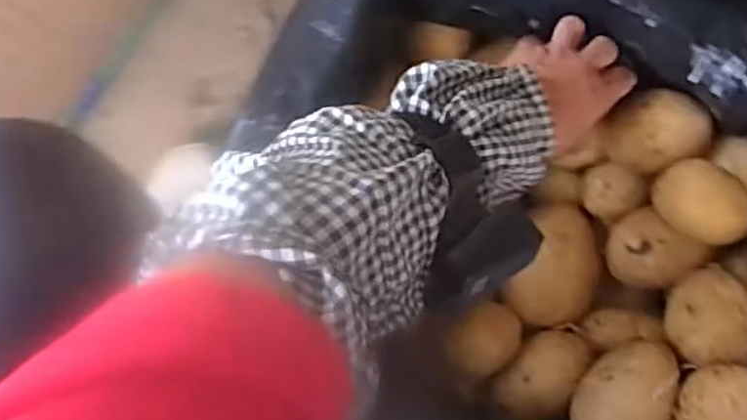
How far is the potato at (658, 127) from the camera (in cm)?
53.0
